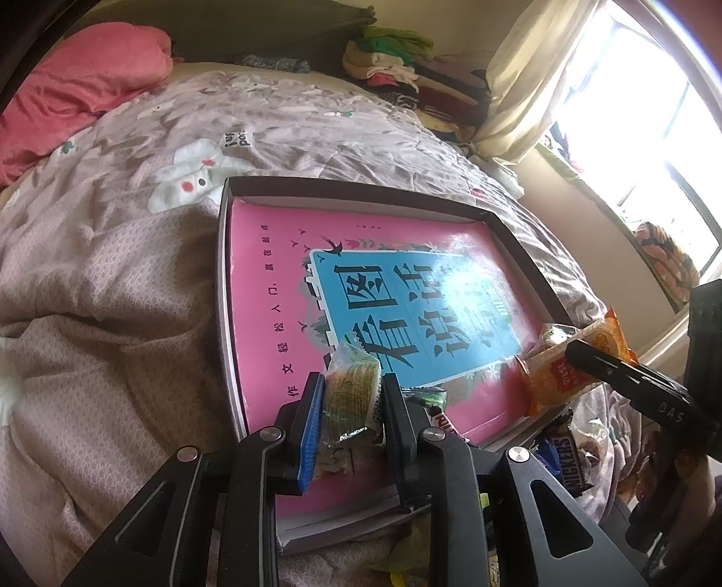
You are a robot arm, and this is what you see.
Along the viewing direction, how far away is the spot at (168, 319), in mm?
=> I'd estimate 113 millimetres.
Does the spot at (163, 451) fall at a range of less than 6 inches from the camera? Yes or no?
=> Yes.
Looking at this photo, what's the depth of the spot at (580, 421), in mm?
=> About 193 millimetres.
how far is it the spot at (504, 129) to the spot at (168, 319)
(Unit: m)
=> Roughly 1.89 metres in a straight line.
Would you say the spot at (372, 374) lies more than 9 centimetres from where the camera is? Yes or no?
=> Yes.
